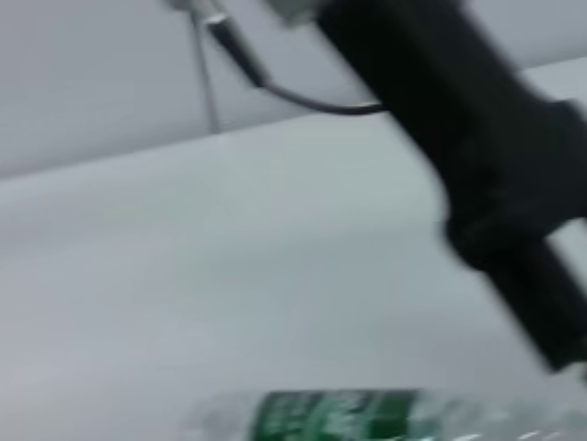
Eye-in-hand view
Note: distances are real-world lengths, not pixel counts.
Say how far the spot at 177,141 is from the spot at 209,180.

9.3 cm.

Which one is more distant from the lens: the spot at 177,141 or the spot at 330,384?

The spot at 177,141.

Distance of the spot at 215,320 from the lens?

63.5 cm.

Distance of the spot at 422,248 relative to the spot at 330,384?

14.0 cm.

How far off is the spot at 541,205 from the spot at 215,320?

28.3 cm.

